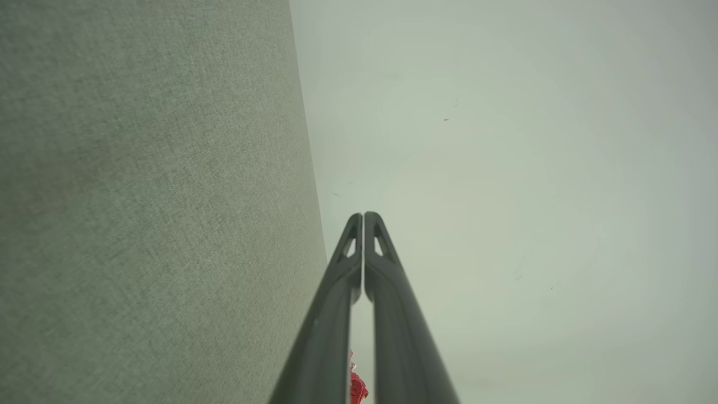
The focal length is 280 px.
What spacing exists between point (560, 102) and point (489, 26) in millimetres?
154

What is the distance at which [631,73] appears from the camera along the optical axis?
370 mm

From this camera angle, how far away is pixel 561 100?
398 mm

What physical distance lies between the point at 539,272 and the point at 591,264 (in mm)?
95

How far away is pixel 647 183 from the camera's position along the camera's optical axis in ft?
1.428

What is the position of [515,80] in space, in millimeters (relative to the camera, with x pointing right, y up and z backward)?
(233, 198, -399)

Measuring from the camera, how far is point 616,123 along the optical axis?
39.5cm

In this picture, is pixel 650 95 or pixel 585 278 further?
pixel 585 278

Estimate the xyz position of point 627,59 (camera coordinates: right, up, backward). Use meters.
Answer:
(0.382, 0.220, -0.365)

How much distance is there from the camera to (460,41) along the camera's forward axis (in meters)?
0.394

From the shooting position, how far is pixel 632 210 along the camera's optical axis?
1.517 ft

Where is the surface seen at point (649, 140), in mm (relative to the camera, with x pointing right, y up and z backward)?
(452, 115, -402)

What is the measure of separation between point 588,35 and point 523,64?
0.092 metres

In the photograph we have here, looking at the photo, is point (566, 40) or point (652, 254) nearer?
point (566, 40)

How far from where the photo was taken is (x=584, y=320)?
568 millimetres

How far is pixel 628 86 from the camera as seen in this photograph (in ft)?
1.235

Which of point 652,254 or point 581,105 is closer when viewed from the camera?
point 581,105

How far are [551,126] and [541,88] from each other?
0.059 meters

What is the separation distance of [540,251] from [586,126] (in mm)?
235

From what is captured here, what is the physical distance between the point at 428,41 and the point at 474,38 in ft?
0.216

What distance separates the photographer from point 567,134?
1.356 ft
